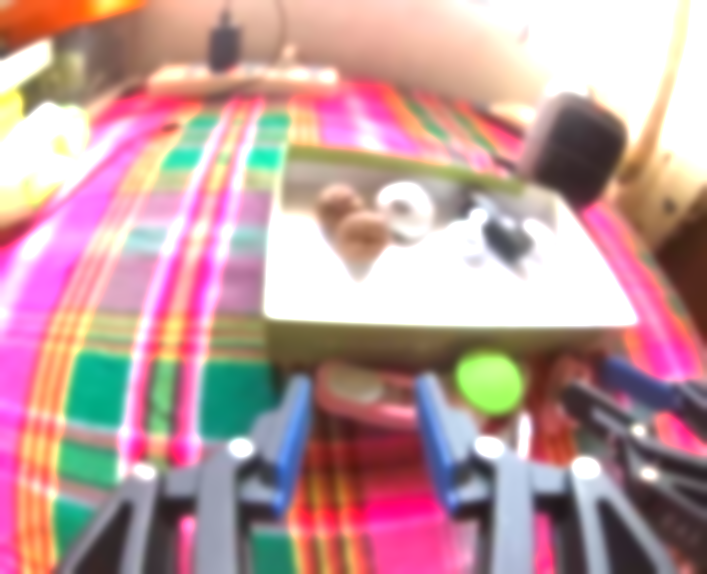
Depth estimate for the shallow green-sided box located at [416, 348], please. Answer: I'd estimate 15 cm.
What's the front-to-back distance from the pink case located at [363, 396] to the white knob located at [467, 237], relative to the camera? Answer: by 9 cm
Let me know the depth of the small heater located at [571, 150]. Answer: Somewhere near 28 cm.
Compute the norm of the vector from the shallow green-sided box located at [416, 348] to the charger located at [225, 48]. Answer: approx 42 cm
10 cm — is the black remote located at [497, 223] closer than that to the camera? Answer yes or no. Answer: no
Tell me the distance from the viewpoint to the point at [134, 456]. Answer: 11 cm.
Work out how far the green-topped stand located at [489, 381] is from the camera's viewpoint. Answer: Estimated at 13 cm.
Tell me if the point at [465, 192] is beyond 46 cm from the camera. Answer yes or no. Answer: no
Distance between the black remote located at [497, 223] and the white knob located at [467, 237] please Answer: It's about 3 cm.
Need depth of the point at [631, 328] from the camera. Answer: 17 cm or so.
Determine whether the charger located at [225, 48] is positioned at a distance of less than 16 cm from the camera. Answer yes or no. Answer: no
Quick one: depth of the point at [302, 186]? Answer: 24 cm or so.
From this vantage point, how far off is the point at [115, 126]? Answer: It's 27 cm away.
